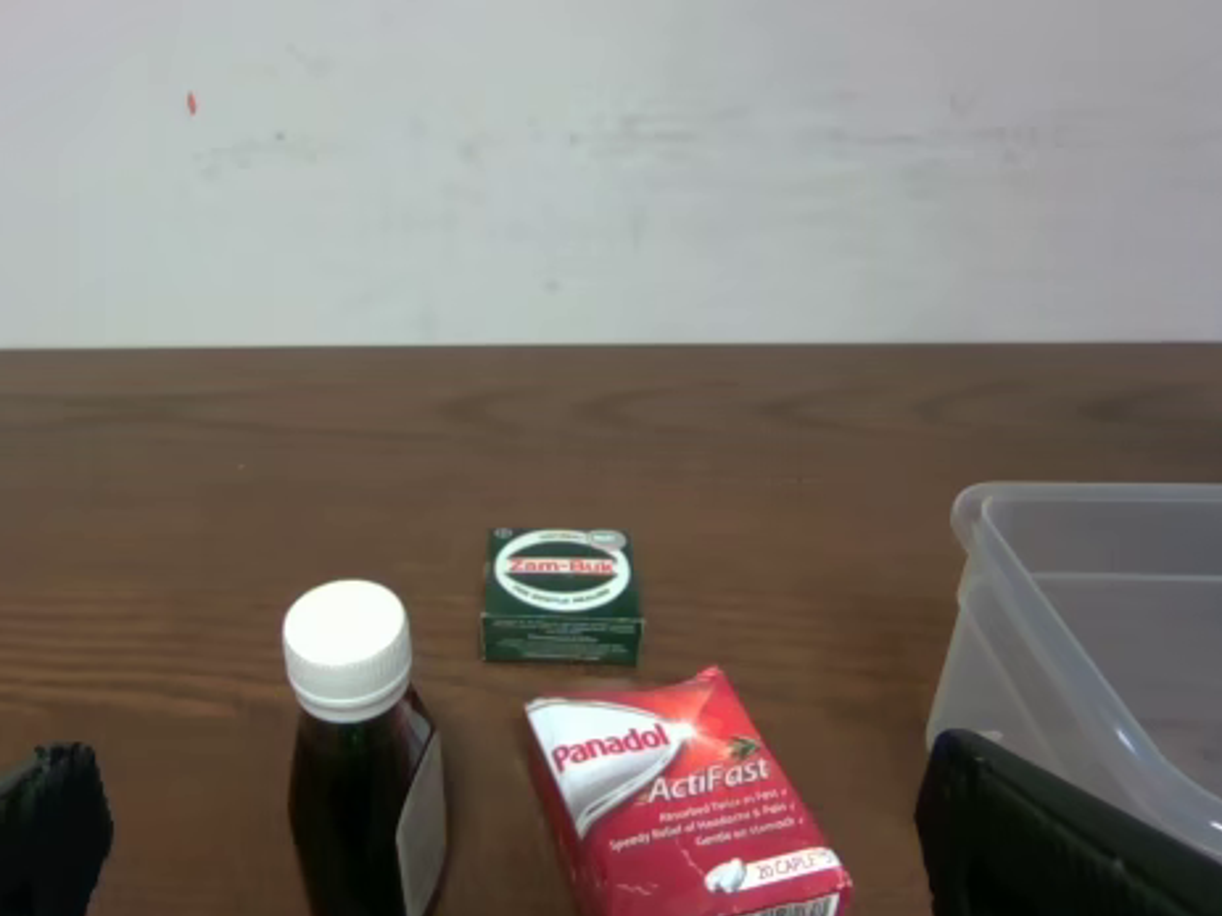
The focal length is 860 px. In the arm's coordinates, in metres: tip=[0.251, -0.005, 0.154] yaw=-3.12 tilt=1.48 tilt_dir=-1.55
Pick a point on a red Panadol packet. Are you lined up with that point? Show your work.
Red Panadol packet: at (706, 869)
Where the gripper would land if lowered straight down: below the picture
Gap right in the picture ≈ 0.058 m
Gap up in the picture ≈ 0.077 m
Picture right, in the arm's axes = (cos(yaw), sin(yaw)) = (cos(-3.12), sin(-3.12)) = (-1.000, -0.022)
Picture up, in the arm's axes = (-sin(yaw), cos(yaw)) = (0.022, -1.000)
Move = gap right × picture right + gap up × picture up = 0.058 × (-1.000, -0.022) + 0.077 × (0.022, -1.000) = (-0.056, -0.078) m
Target = tip + move = (0.251, -0.005) + (-0.056, -0.078) = (0.195, -0.083) m
Distance to move = √((-0.056)² + (-0.078)²) = 0.096 m
Lined up (within 0.02 m)? 0.096 ≥ 0.02, so no
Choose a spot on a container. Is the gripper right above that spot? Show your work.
Container: at (1138, 650)
Where the gripper would land if lowered straight down: below the picture
Gap right in the picture ≈ 0.212 m
Gap up in the picture ≈ 0.145 m
Picture right, in the arm's axes = (cos(yaw), sin(yaw)) = (cos(-3.12), sin(-3.12)) = (-1.000, -0.022)
Picture up, in the arm's axes = (-sin(yaw), cos(yaw)) = (0.022, -1.000)
Move = gap right × picture right + gap up × picture up = 0.212 × (-1.000, -0.022) + 0.145 × (0.022, -1.000) = (-0.209, -0.150) m
Target = tip + move = (0.251, -0.005) + (-0.209, -0.150) = (0.042, -0.155) m
Distance to move = √((-0.209)² + (-0.150)²) = 0.257 m
Lined up (within 0.02 m)? 0.257 ≥ 0.02, so no
